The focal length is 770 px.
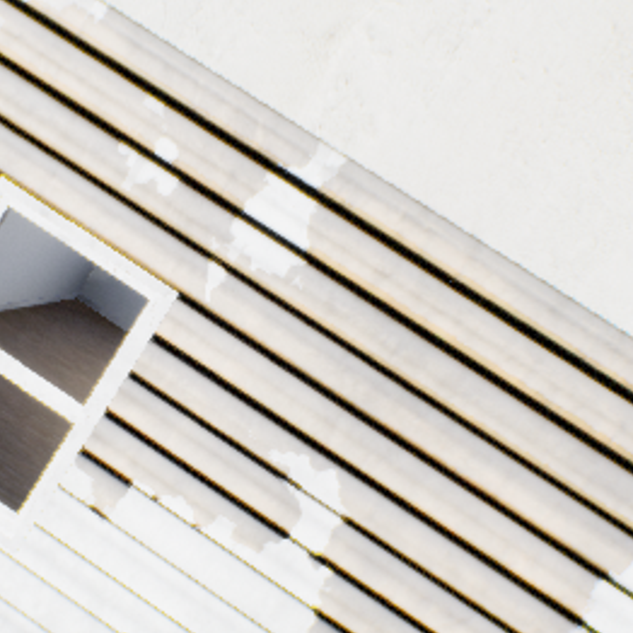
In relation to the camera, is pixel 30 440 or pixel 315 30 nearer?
pixel 315 30

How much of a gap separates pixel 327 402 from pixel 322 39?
1619mm

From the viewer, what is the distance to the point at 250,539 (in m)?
3.70

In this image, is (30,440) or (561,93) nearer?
(561,93)

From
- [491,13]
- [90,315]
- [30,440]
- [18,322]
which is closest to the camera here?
[491,13]

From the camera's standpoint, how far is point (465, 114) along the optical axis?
355cm

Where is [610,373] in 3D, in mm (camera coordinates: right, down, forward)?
(1242, 263, 3626)

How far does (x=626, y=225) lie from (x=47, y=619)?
3.31m

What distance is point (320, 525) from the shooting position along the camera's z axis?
369 cm

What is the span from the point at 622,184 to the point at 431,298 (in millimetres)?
900

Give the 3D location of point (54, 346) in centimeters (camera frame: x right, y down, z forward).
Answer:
(-369, 43, 1034)

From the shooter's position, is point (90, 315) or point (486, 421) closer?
point (486, 421)

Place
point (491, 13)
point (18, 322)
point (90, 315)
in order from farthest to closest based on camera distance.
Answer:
point (90, 315) → point (18, 322) → point (491, 13)

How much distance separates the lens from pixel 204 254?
3601mm

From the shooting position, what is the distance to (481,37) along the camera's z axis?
353 centimetres

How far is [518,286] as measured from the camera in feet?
11.8

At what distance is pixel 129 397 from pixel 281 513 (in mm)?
924

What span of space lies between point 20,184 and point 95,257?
1.66 feet

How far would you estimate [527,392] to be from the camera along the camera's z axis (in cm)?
363

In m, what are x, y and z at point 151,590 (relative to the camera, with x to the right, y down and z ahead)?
(-0.84, 1.38, 3.73)

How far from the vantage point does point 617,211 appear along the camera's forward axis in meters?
3.57

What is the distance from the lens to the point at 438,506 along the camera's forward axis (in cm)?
368

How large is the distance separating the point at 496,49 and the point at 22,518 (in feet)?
10.3
